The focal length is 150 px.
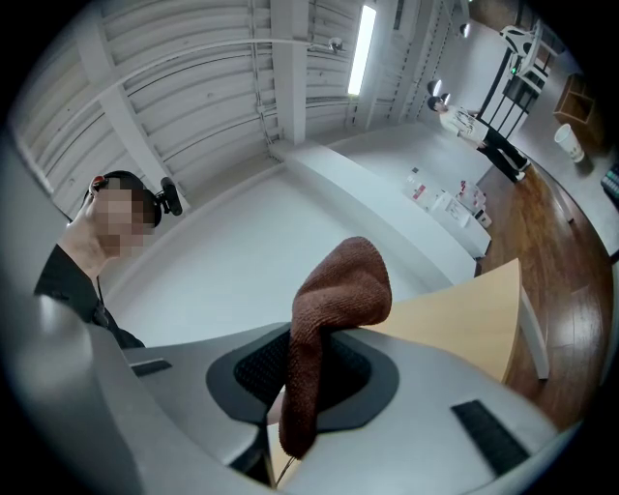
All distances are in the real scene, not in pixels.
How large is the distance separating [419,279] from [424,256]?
33.5 cm

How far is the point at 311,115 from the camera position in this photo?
181.3 cm

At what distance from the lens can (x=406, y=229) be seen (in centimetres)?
116.3

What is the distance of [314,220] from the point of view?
1.479m

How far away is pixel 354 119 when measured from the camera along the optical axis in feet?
7.907

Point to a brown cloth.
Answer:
[341,289]

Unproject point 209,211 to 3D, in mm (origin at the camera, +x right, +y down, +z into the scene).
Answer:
(-1120, -407, 1428)

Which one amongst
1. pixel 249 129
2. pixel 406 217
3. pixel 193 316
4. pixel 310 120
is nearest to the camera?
pixel 193 316

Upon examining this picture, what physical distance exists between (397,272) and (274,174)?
1833 mm

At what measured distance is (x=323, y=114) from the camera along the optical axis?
192.1cm

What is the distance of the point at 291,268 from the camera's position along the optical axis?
125.2 centimetres

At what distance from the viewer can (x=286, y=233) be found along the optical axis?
139.5 cm

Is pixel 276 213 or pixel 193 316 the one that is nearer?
pixel 193 316

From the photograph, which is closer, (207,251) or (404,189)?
(207,251)

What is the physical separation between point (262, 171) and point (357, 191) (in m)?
1.144

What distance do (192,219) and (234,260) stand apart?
0.734 metres

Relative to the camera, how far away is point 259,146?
168.0 centimetres

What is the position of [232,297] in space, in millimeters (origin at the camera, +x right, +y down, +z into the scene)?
(-643, 423, 1110)
